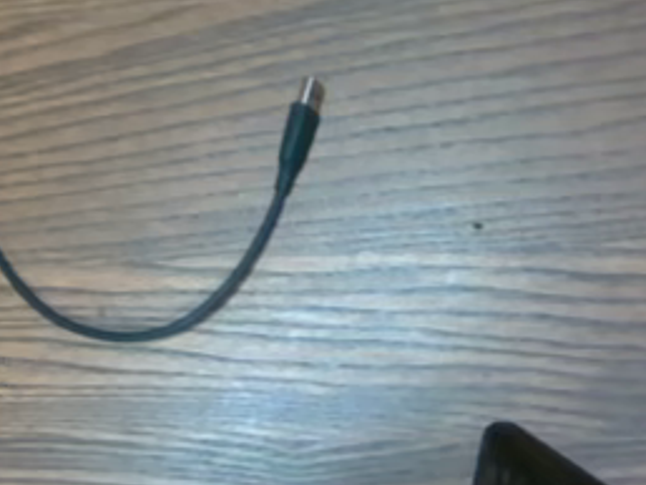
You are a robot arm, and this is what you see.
**Question:** From this vantage point, how far off is pixel (x=644, y=433)? Round it. Spell it out.
**Answer:** Thirty-three centimetres

**Question:** depth from camera for pixel (x=41, y=187)
Round it. Spell it out.
**Answer:** Thirty-five centimetres

**Question:** I need the actual distance from pixel (x=41, y=187) to pixel (x=644, y=433), not the on-screen one. Round it. Spell it out.
**Answer:** Twenty-six centimetres

**Question:** If I drew a straight line from pixel (x=28, y=385) to pixel (x=217, y=177), how long would it be? Round it. Spell it out.
**Answer:** Twelve centimetres

